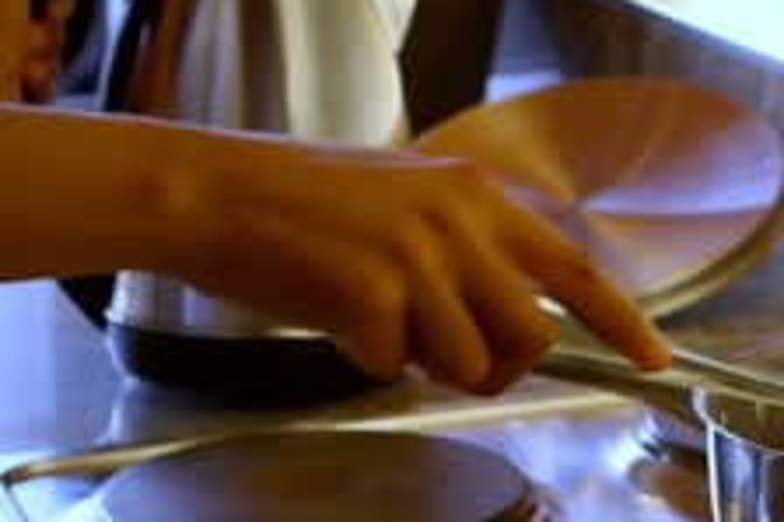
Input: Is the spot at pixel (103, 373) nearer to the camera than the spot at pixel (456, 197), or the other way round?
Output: spot at pixel (456, 197)
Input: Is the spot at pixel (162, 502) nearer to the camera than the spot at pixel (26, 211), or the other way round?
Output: spot at pixel (26, 211)
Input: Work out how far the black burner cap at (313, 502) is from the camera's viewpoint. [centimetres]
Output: 186
